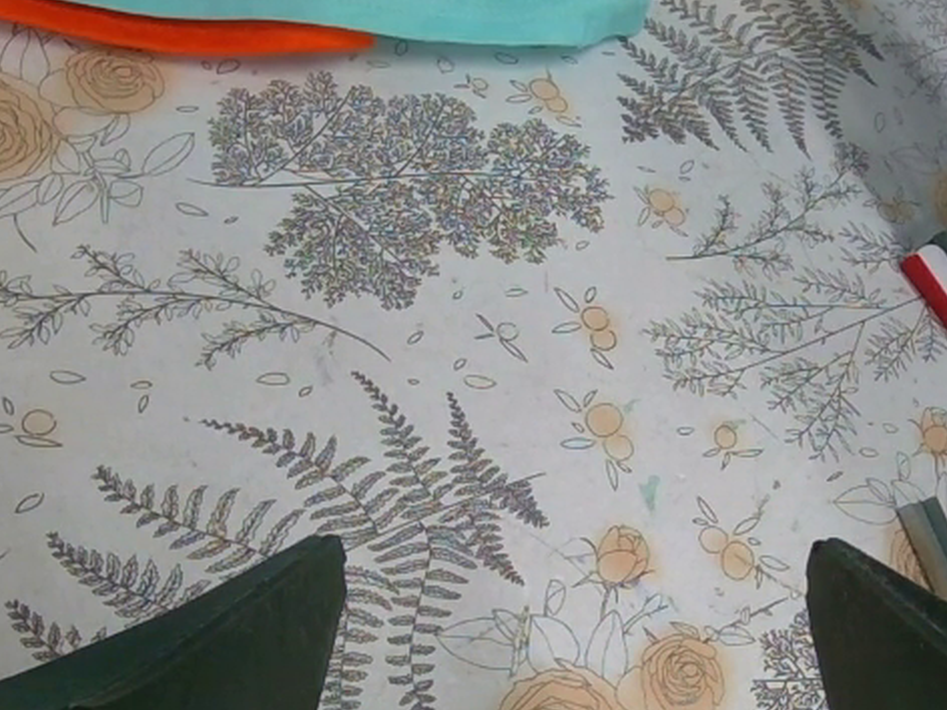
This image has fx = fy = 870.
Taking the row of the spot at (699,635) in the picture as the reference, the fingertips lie above it.
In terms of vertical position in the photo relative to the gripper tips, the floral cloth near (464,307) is further up.
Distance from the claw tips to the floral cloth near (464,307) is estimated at 14.3 cm.
